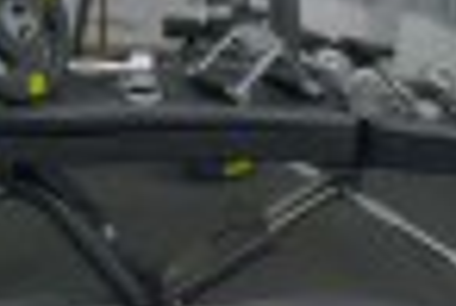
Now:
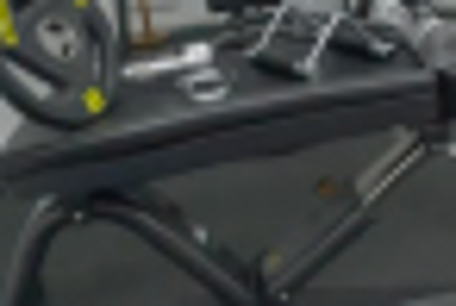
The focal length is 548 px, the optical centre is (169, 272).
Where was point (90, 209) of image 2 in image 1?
[11, 186]
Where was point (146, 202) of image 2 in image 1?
[65, 191]
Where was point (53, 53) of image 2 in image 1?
[10, 32]
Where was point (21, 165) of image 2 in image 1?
out of view
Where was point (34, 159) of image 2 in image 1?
out of view
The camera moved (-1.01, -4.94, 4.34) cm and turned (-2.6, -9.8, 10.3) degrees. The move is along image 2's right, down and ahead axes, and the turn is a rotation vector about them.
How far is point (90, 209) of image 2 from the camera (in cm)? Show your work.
In image 1: (11, 186)
Lens distortion: too large to triangulate
Depth by eye ≈ 88.3 cm
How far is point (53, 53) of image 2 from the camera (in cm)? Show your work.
In image 1: (10, 32)
Lens distortion: too large to triangulate
Depth by eye ≈ 72.0 cm
